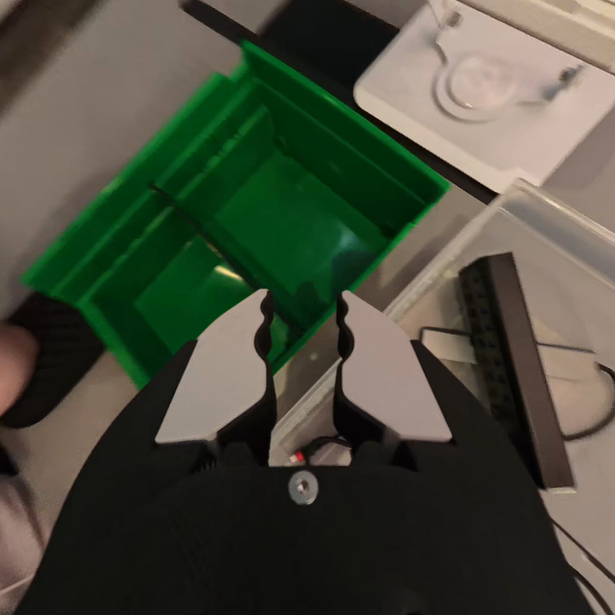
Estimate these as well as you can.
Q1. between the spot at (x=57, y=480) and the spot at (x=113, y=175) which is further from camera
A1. The spot at (x=113, y=175)

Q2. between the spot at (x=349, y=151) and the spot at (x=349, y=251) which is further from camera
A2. The spot at (x=349, y=251)

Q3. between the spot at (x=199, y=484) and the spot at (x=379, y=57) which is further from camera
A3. The spot at (x=379, y=57)

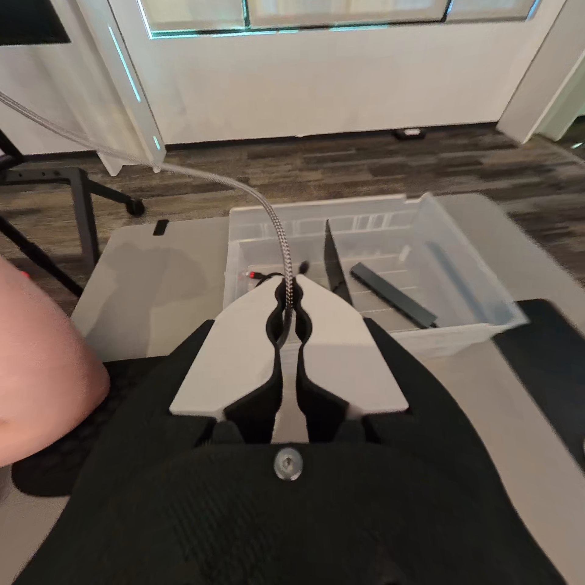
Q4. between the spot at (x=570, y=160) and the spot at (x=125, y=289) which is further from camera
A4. The spot at (x=570, y=160)

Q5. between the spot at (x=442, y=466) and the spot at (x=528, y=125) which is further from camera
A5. The spot at (x=528, y=125)

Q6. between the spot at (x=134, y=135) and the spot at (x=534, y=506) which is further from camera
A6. The spot at (x=134, y=135)

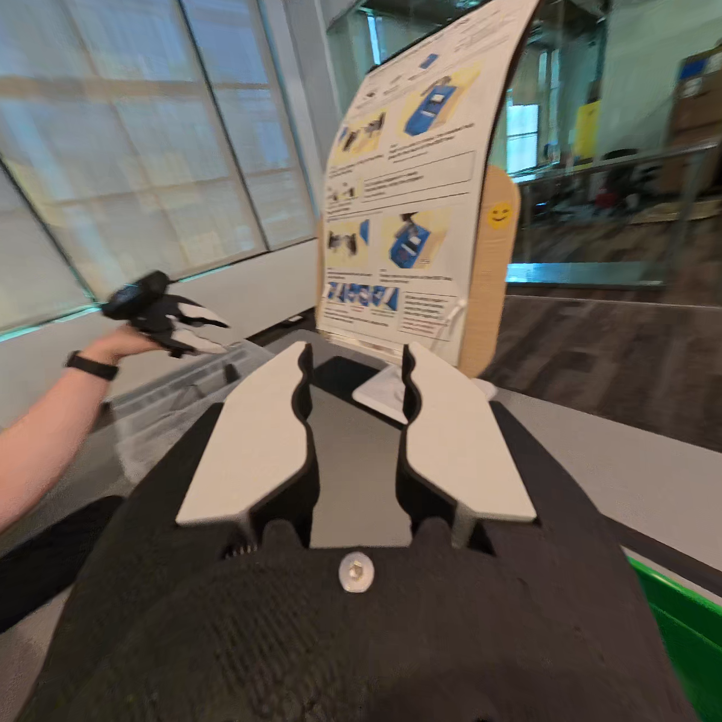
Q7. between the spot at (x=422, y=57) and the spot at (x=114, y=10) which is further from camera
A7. The spot at (x=114, y=10)

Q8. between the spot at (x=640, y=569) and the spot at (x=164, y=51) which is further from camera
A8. The spot at (x=164, y=51)

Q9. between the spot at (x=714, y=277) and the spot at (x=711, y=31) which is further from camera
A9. The spot at (x=711, y=31)

